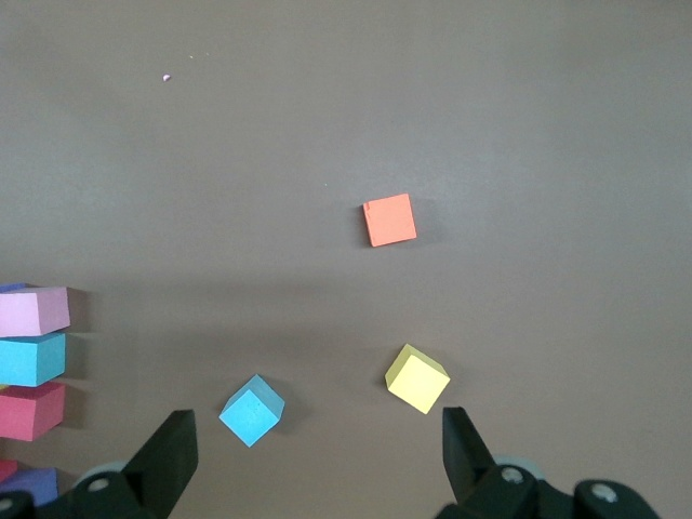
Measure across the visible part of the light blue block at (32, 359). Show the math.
Real size: about 6.6 cm
Edges: (32, 337), (32, 386)
Apparent size = 386 - 337 = 49 px
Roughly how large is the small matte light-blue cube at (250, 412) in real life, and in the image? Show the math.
Real size: about 7.9 cm
Edges: (232, 431), (274, 390)
Apparent size = sqrt((274 - 232)^2 + (431 - 390)^2) = 59 px
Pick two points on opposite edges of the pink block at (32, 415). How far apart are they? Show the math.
Real size: about 6.8 cm
Edges: (32, 388), (32, 439)
Apparent size = 439 - 388 = 51 px
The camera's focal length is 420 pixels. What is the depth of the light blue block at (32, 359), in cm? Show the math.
Distance from the camera = focal length * real size / apparent size = 420 * 6.6 / 49 = 56.6 cm
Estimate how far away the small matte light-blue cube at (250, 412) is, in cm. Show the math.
Distance from the camera = focal length * real size / apparent size = 420 * 7.9 / 59 = 56.2 cm
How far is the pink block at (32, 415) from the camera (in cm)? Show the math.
Distance from the camera = focal length * real size / apparent size = 420 * 6.8 / 51 = 56.0 cm
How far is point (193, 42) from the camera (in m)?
0.590
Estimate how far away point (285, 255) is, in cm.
61.3
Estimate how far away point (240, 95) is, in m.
0.595
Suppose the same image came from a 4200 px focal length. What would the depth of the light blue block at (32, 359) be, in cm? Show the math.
Distance from the camera = focal length * real size / apparent size = 4200 * 6.6 / 49 = 565.7 cm
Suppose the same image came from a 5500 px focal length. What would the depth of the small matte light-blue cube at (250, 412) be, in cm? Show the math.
Distance from the camera = focal length * real size / apparent size = 5500 * 7.9 / 59 = 736.4 cm
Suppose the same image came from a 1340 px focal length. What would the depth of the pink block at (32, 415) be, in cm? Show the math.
Distance from the camera = focal length * real size / apparent size = 1340 * 6.8 / 51 = 178.7 cm
